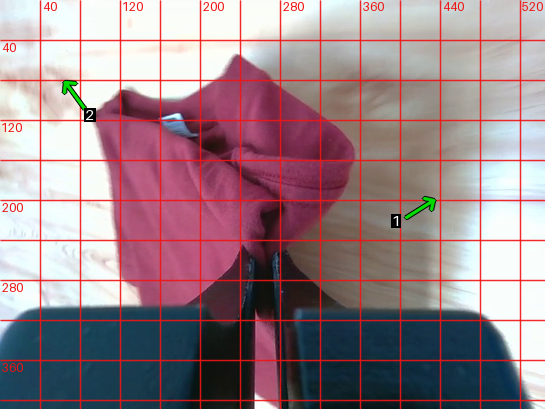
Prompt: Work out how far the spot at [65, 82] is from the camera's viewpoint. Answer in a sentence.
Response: It's about 30.7 cm away.

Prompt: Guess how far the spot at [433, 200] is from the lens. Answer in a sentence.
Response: I'd say 19.3 cm.

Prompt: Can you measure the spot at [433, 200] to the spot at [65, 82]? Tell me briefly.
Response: About 33.0 cm.

